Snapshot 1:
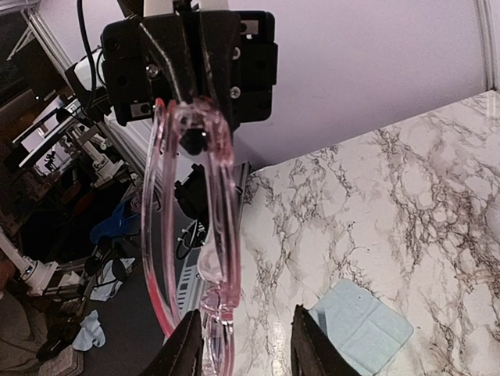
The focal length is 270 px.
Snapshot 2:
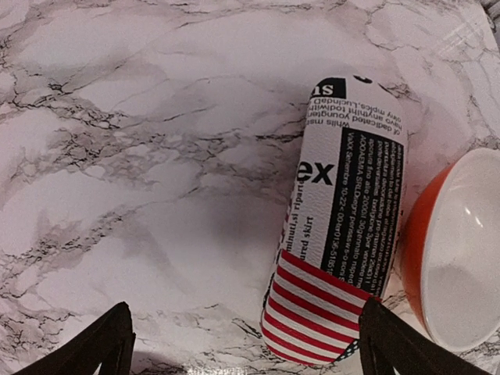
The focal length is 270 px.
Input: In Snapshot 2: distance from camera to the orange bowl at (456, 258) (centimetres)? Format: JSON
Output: {"estimate_cm": 14.6}
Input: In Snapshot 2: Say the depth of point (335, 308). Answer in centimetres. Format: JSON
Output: {"estimate_cm": 11.2}
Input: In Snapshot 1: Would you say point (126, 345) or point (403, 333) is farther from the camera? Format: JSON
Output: {"estimate": "point (126, 345)"}
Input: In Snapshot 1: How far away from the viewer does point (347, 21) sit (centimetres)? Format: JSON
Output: {"estimate_cm": 47.9}
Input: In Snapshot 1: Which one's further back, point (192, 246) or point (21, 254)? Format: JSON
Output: {"estimate": "point (21, 254)"}
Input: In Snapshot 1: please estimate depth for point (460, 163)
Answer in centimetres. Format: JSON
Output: {"estimate_cm": 38.0}
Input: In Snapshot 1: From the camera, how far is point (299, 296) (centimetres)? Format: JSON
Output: {"estimate_cm": 37.3}
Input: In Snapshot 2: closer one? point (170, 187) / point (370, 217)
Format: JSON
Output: {"estimate": "point (370, 217)"}
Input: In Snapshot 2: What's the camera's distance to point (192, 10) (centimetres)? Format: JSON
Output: {"estimate_cm": 15.9}
